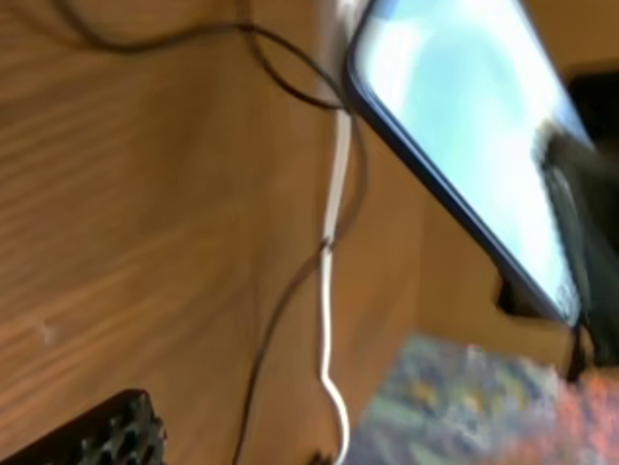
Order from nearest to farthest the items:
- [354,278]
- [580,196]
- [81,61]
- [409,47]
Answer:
1. [409,47]
2. [580,196]
3. [81,61]
4. [354,278]

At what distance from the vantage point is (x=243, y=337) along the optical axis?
0.52 meters

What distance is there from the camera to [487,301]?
103.1 cm

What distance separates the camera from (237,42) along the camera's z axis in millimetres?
427

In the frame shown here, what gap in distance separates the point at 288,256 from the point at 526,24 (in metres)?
0.39

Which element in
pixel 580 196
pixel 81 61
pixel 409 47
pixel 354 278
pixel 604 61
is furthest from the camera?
pixel 604 61

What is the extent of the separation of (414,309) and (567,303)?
33.22 inches

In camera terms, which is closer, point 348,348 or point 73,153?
point 73,153

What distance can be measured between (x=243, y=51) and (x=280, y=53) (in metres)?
0.05

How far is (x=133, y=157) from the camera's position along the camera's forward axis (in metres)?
0.36

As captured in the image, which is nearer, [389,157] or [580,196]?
[580,196]

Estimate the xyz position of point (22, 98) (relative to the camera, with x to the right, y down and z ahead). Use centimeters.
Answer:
(-11.9, -5.7, 29.1)

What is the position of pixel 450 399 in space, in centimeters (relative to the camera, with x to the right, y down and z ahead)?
(25.5, 30.0, 113.1)

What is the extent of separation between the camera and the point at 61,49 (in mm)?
302

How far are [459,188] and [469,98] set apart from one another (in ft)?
0.09

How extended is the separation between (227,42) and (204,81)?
33mm

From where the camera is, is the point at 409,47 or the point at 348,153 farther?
the point at 348,153

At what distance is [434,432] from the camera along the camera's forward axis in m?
1.17

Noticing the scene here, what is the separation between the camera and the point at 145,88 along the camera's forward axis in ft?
1.17

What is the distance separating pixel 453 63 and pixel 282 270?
406 millimetres

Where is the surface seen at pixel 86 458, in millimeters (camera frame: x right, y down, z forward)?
(-26, 27, 84)

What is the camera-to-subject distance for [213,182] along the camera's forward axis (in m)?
0.44

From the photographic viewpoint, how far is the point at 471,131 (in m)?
0.18
